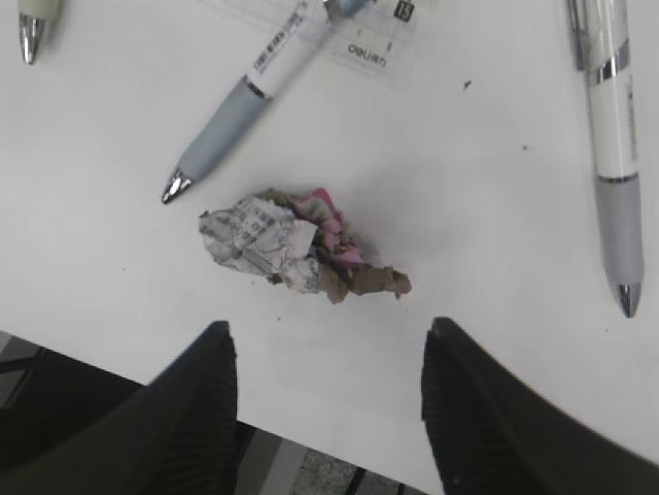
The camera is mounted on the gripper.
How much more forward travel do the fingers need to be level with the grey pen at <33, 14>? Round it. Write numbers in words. Three inches.
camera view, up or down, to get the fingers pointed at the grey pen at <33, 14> Up.
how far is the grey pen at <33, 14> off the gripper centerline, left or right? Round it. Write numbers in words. Four inches to the left.
